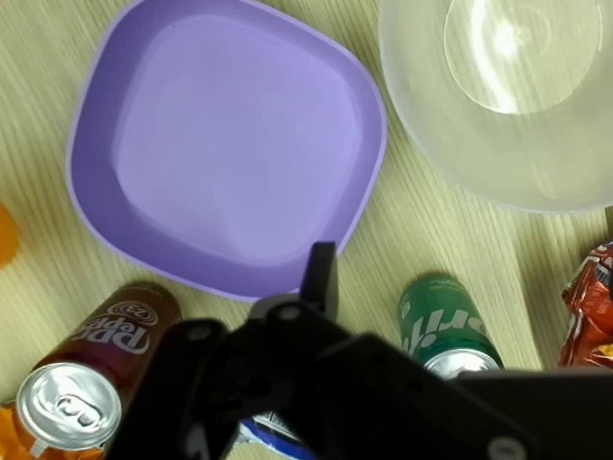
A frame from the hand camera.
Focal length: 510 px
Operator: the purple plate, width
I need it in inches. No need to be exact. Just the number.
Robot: 7
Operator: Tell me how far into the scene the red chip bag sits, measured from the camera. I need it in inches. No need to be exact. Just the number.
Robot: 13
